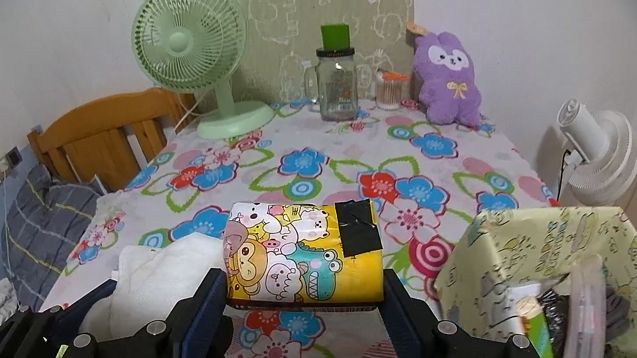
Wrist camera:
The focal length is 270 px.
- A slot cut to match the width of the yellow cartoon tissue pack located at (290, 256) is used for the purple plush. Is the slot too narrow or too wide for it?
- too narrow
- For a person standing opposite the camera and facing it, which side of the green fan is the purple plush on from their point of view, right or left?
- left
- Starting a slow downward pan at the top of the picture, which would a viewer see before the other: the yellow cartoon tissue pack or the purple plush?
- the purple plush
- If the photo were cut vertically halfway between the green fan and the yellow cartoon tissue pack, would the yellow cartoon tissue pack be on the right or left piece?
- right
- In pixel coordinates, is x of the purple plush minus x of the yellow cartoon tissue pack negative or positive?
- positive
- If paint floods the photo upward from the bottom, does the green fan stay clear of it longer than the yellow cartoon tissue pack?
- yes
